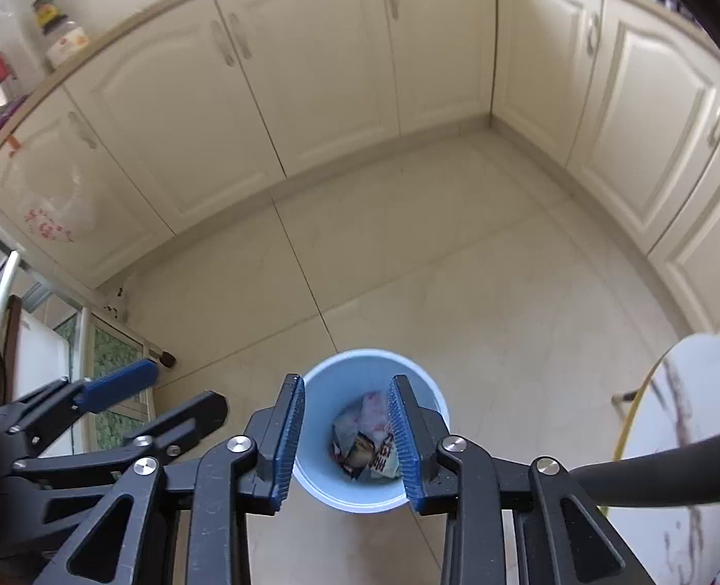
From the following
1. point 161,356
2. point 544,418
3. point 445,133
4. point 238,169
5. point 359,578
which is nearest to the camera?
point 359,578

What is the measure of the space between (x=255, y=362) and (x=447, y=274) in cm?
55.8

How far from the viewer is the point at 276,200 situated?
1.07m

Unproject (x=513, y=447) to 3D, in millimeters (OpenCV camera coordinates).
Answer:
(344, 336, 586)

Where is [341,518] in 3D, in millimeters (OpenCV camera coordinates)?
(-34, 488, 564)

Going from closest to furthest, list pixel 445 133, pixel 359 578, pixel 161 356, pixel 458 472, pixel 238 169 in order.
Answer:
pixel 458 472 → pixel 359 578 → pixel 161 356 → pixel 238 169 → pixel 445 133

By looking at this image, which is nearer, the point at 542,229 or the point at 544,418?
the point at 544,418

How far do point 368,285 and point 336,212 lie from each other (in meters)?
0.30

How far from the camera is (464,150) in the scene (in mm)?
1094

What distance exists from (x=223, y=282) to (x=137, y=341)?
1.069ft

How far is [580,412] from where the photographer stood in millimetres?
587

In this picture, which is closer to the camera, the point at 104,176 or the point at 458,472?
the point at 458,472

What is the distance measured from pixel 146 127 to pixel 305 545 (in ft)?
3.68

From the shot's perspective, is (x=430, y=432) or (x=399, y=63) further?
(x=399, y=63)

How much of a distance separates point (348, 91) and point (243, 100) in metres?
0.32

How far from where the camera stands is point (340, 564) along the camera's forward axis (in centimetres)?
50.4

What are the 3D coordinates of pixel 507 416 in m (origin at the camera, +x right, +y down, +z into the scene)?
(0.336, 0.274, 0.625)

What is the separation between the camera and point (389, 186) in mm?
1034

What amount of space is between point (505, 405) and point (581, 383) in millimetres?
219

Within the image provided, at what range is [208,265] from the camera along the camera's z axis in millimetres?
972

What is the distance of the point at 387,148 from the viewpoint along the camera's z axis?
1.10 meters

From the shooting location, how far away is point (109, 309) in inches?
36.66

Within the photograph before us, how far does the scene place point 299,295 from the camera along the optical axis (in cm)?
86.6
